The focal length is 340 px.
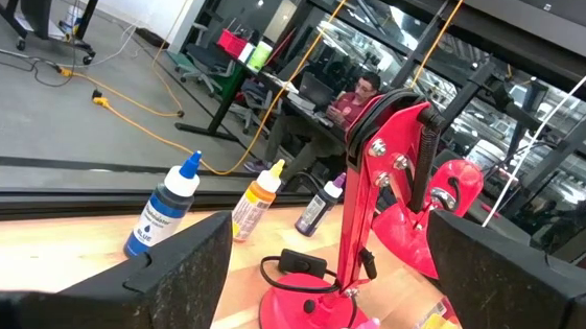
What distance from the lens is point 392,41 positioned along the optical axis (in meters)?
3.115

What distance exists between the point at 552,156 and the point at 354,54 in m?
2.502

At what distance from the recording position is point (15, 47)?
2385 millimetres

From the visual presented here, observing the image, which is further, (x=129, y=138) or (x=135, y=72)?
(x=135, y=72)

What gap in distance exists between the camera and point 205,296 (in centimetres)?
8.5

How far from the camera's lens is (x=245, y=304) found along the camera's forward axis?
0.348m

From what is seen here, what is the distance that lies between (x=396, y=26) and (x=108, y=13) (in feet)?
9.742

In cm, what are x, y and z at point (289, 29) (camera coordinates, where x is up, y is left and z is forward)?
(136.4, 3.2, 343.0)

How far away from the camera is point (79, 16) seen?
3.007 m

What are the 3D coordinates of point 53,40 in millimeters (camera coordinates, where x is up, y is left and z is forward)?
(971, 1870, 2617)

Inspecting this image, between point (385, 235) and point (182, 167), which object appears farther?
point (385, 235)

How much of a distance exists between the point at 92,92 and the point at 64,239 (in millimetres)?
2687

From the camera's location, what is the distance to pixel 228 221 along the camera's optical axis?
0.101 meters

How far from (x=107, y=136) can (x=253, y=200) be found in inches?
81.72

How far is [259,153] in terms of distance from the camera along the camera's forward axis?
3118mm

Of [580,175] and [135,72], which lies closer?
[580,175]

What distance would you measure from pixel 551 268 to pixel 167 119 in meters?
3.014

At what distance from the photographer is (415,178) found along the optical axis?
9.12 inches

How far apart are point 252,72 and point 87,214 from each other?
2100 mm

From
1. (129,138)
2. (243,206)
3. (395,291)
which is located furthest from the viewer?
(129,138)

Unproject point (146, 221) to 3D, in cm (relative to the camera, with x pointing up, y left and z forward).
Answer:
(-5.2, 13.1, 30.1)

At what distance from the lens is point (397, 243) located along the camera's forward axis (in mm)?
419

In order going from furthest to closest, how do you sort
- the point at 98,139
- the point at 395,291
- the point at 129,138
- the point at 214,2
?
the point at 214,2 → the point at 129,138 → the point at 98,139 → the point at 395,291
